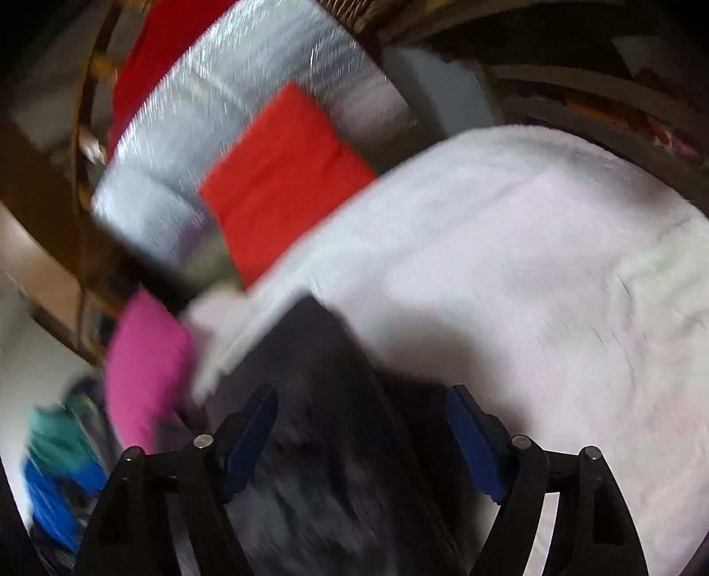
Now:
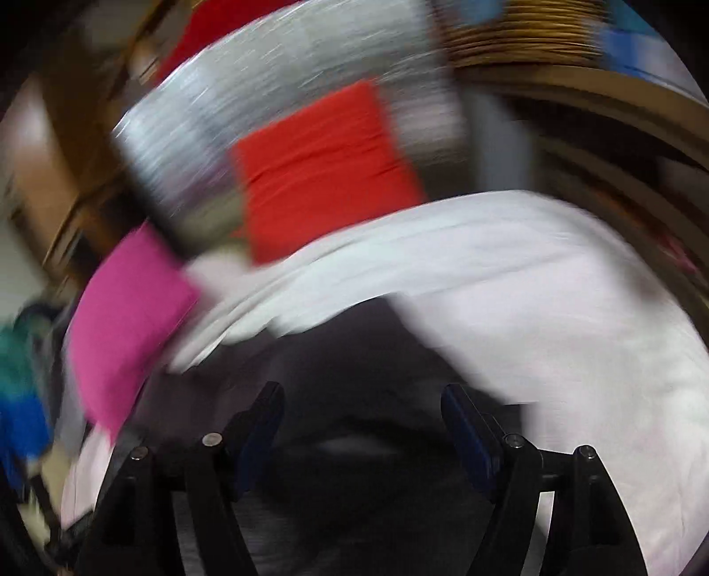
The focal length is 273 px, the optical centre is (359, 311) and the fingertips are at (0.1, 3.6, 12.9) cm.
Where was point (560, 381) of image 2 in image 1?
[553, 339]
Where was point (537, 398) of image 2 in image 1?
[531, 364]
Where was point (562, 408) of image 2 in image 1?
[561, 377]
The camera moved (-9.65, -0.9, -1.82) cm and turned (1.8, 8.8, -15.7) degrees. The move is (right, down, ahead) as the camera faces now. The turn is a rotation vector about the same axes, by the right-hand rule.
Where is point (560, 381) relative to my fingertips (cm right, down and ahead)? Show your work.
In image 1: (553, 339)
Lens distortion: too large to triangulate
Estimated depth ≈ 19.3 cm
Right of the camera ≈ 18.4 cm
Down from the camera ≈ 6.4 cm
Offset = (right, down, depth) − fingertips = (18.4, 6.4, 19.3) − (0.1, 3.6, 12.9) = (18.3, 2.8, 6.4) cm
Would the fingertips close on that exact spot? no
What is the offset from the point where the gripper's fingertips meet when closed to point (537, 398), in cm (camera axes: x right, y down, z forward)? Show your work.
In image 1: (531, 364)
Lens distortion: too large to triangulate
Estimated depth ≈ 19.3 cm
Right of the camera ≈ 15.6 cm
Down from the camera ≈ 7.6 cm
Offset = (right, down, depth) − fingertips = (15.6, 7.6, 19.3) − (0.1, 3.6, 12.9) = (15.5, 4.0, 6.4) cm
Would the fingertips close on that exact spot? no
